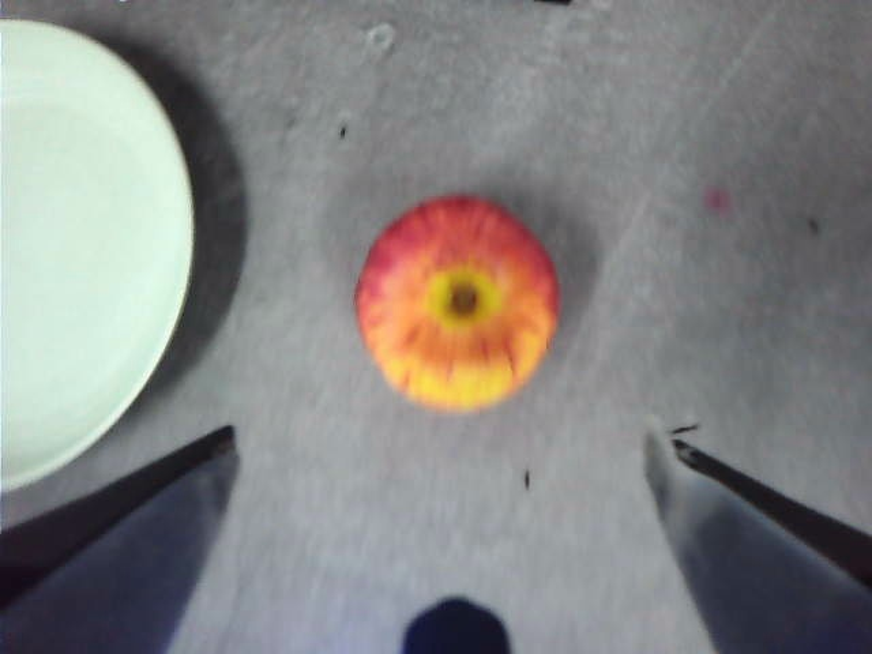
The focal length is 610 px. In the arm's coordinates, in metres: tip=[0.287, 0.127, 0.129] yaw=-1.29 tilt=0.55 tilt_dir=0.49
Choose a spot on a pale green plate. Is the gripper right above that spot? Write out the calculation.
Pale green plate: at (98, 221)
Going straight down, the gripper lands at: (480, 436)
Offset right in the image ≈ -0.170 m
Offset up in the image ≈ 0.093 m
Image right, in the arm's axes = (cos(yaw), sin(yaw)) = (cos(-1.29), sin(-1.29)) = (0.277, -0.961)
Image up, in the arm's axes = (-sin(yaw), cos(yaw)) = (0.961, 0.277)
Move = offset right × image right + offset up × image up = -0.170 × (0.277, -0.961) + 0.093 × (0.961, 0.277) = (0.042, 0.189) m
Target = tip + move = (0.287, 0.127) + (0.042, 0.189) = (0.329, 0.316) m
Distance to move = √(0.042² + 0.189²) = 0.194 m
Lined up (within 0.02 m)? 0.194 ≥ 0.02, so no
